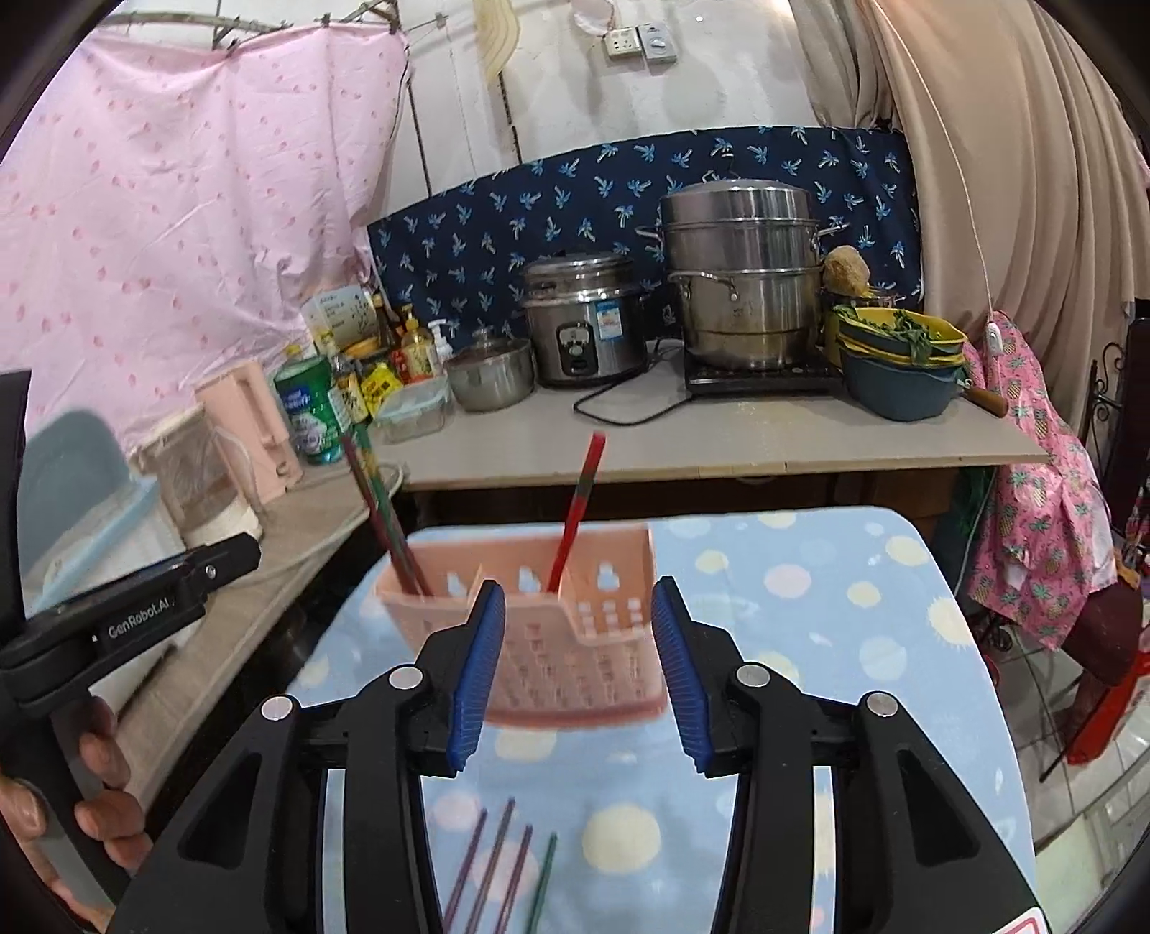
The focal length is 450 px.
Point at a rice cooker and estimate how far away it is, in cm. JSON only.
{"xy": [581, 299], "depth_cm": 77.6}
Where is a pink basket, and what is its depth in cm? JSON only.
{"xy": [576, 659], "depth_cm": 27.2}
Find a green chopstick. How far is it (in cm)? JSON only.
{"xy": [553, 841], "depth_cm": 22.8}
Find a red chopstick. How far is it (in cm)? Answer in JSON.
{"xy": [593, 458], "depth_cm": 27.1}
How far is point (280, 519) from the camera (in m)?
0.586
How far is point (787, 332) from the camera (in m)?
0.649
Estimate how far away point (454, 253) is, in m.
1.045
